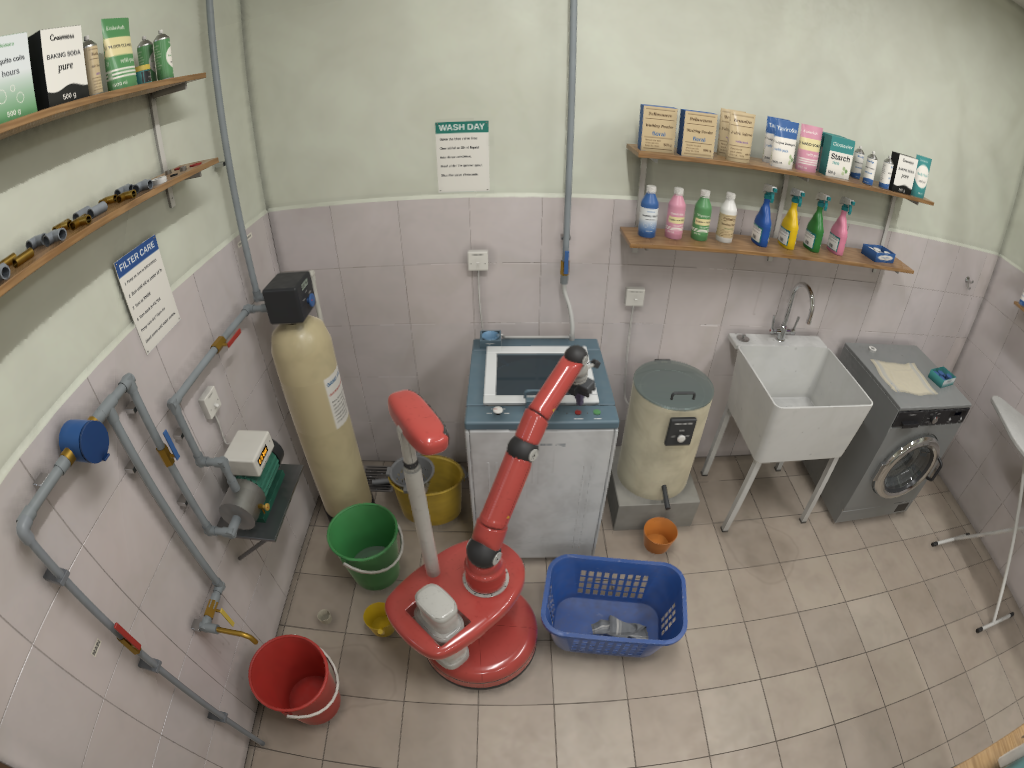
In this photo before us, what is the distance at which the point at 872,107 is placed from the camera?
5.367 ft

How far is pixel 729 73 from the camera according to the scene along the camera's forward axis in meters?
1.63

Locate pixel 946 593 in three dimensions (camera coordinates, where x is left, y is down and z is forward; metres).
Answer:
(-2.391, 1.153, 1.880)

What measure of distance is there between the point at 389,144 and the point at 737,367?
1.85 metres

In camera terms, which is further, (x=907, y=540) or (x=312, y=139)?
(x=907, y=540)

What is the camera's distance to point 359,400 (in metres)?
2.58

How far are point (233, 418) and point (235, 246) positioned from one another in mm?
667

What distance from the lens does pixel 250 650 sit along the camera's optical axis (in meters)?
1.67

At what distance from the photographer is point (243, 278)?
1.80 m

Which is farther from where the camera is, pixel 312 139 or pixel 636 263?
pixel 636 263

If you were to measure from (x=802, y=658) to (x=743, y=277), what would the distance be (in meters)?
1.79

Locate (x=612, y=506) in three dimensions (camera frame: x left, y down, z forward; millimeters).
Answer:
(-510, 621, 2478)

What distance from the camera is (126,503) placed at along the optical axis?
1.09m

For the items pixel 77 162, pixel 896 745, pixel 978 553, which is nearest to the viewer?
pixel 77 162

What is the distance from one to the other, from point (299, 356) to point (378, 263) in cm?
57.6

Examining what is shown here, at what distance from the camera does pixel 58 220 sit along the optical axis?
0.81 m

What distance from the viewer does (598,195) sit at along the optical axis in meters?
1.97

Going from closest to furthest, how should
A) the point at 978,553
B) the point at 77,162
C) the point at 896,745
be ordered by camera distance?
the point at 77,162 → the point at 896,745 → the point at 978,553

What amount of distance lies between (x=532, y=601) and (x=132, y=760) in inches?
68.04

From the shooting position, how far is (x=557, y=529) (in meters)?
2.15

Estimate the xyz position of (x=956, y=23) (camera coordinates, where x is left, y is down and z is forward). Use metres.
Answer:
(-2.134, -1.731, 1.288)

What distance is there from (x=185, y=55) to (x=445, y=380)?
1869mm
